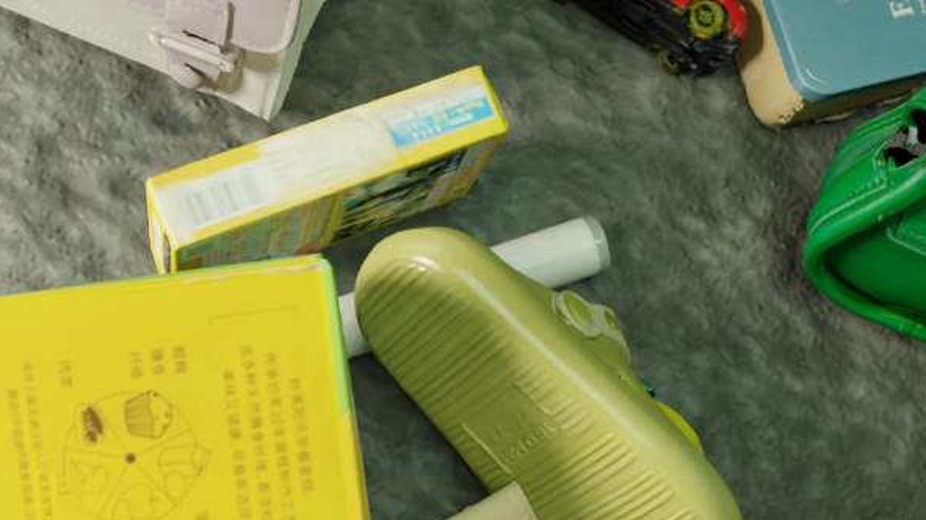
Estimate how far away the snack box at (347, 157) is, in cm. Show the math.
Edges: (149, 243), (507, 121)
Actual size: about 15.2 cm
Apparent size = sqrt((507 - 149)^2 + (243 - 121)^2) = 378 px
Focal length: about 1440 px
Distance from the camera = focal length * actual size / apparent size = 1440 * 15.2 / 378 = 57.9 cm
